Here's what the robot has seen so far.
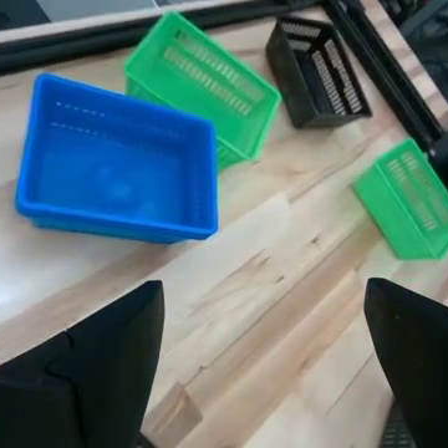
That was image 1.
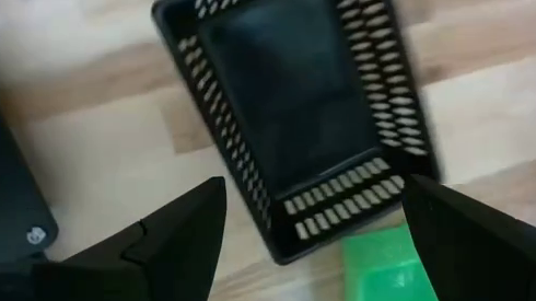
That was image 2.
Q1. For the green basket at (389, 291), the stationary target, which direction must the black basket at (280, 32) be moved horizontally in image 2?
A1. Right

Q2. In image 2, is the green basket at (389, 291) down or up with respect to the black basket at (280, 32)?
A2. Down

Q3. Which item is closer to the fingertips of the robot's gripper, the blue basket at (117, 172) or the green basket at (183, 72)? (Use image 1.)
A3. The blue basket

